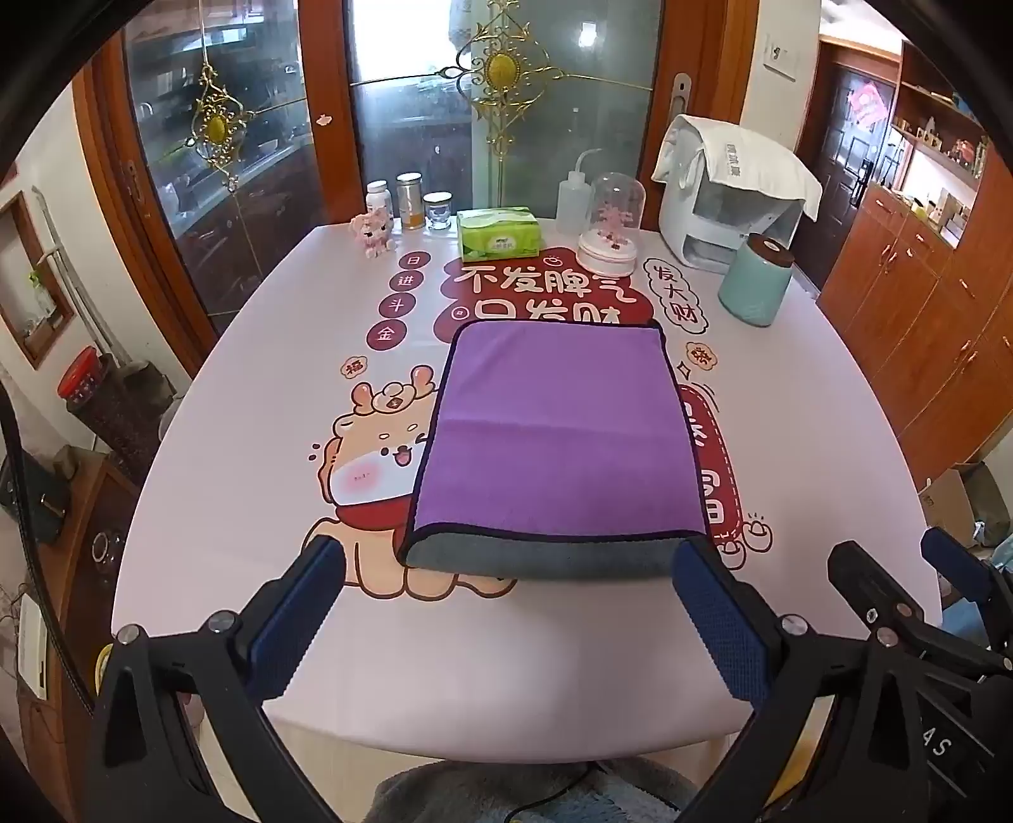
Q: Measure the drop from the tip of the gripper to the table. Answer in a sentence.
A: The tips are 21.1 cm up.
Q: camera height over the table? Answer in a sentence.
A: The camera is at 33.8 cm.
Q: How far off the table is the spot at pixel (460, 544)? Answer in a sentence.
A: It's 2.0 cm up.
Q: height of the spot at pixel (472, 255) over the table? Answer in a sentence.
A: It's 1.5 cm up.
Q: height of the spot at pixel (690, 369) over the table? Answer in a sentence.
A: Its height is 0.0 cm.
